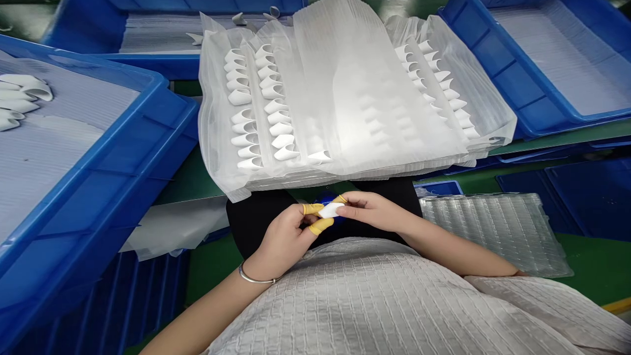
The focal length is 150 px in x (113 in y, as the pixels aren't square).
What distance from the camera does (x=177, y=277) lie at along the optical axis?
3.413 feet

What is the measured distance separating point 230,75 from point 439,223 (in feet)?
2.488

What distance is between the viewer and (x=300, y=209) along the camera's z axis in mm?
215

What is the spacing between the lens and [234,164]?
0.256 meters

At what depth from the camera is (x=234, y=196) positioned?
0.283 meters

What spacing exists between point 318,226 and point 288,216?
4.9 cm

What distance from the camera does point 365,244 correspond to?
1.024 ft

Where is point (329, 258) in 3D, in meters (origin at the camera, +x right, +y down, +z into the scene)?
(0.026, 0.189, 0.271)

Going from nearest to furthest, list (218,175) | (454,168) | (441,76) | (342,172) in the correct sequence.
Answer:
1. (342,172)
2. (218,175)
3. (441,76)
4. (454,168)

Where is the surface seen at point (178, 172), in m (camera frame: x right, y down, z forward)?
(-0.301, -0.014, 0.395)

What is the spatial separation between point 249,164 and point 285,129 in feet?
0.318

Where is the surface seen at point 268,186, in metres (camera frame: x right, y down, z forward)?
(-0.080, 0.020, 0.282)

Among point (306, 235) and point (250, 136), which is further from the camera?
point (250, 136)

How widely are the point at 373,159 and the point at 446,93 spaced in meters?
0.239

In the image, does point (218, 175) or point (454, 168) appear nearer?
point (218, 175)

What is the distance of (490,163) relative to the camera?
549 mm

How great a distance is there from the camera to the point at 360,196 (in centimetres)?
23.6

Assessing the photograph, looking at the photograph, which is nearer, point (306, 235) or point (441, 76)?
point (306, 235)

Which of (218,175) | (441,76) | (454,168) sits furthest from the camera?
(454,168)

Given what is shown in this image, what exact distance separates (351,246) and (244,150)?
1.005 ft

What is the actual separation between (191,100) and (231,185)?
0.269 metres

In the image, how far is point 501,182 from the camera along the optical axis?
1.061 m

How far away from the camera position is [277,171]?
0.747 feet
